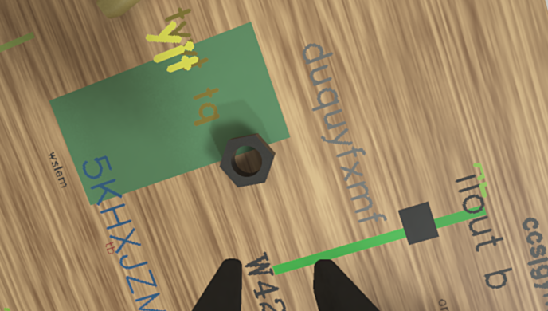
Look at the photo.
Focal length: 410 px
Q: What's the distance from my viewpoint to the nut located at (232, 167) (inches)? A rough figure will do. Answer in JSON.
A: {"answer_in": 9}
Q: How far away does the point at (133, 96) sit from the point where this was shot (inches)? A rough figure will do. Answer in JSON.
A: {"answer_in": 9}
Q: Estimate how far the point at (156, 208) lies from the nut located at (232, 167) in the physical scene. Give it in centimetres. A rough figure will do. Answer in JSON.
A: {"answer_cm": 6}
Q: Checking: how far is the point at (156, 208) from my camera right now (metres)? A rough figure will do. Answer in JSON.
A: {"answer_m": 0.24}
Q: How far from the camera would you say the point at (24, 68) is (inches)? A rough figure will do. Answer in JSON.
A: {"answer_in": 9}
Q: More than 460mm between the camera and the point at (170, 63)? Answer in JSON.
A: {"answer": false}
